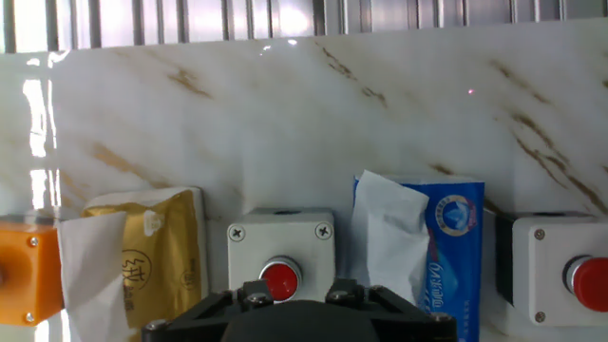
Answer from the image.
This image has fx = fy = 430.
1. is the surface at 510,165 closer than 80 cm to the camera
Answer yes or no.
yes
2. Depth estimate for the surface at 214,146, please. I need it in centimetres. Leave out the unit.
37.9
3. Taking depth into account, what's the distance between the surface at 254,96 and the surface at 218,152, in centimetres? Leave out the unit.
5.9
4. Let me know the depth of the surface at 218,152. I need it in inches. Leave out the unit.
14.9
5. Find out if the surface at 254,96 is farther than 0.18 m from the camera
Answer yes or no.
yes
